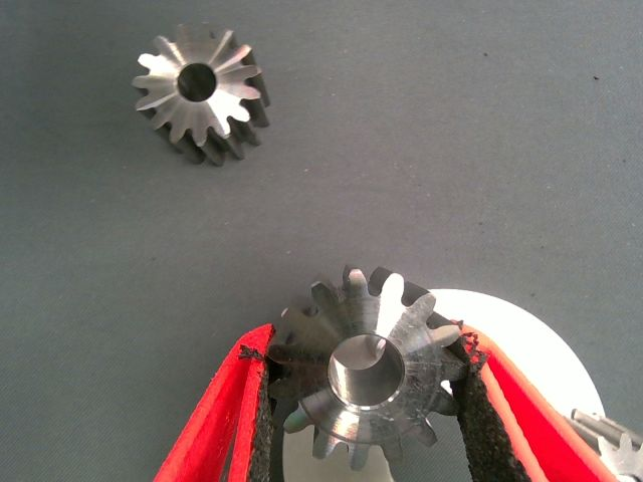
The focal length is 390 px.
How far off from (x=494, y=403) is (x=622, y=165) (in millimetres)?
158

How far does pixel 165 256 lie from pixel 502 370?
0.471 ft

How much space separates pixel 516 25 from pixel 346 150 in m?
0.099

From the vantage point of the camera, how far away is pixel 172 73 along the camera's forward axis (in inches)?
5.81

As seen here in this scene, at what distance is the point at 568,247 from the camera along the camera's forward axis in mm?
169

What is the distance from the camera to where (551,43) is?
0.578 feet

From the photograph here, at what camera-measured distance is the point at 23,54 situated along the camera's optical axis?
0.178 metres

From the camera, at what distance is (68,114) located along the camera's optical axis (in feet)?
0.576

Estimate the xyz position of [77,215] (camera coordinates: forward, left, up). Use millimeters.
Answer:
(172, 112, 9)

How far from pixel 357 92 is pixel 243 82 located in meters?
0.054

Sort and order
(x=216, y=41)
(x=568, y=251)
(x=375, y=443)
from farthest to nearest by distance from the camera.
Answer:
1. (x=568, y=251)
2. (x=216, y=41)
3. (x=375, y=443)

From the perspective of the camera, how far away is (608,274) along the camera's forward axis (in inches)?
6.63

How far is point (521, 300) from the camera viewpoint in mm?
167

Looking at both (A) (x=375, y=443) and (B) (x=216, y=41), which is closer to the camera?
(A) (x=375, y=443)

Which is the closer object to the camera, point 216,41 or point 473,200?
point 216,41

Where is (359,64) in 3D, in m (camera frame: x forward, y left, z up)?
(0.176, -0.014, 0.078)

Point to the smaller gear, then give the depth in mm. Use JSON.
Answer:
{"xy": [367, 378], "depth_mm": 80}

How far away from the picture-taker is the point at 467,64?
0.575ft
